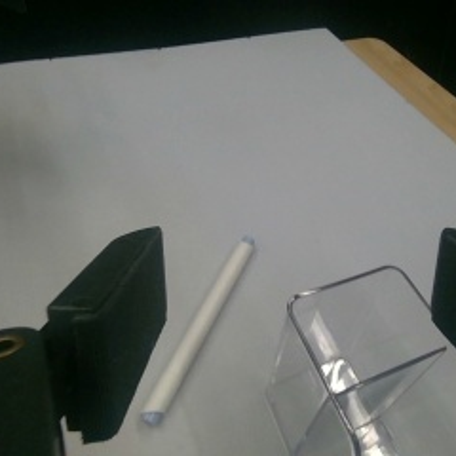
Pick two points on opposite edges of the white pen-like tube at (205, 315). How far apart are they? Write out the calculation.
True size ≈ 14.8 cm
Edges: (147, 422), (248, 237)
Size in pixels = √((248 - 147)² + (422 - 237)²) = 211 px
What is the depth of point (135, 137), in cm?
40.8
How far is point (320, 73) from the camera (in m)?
0.53
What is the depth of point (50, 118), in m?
0.41
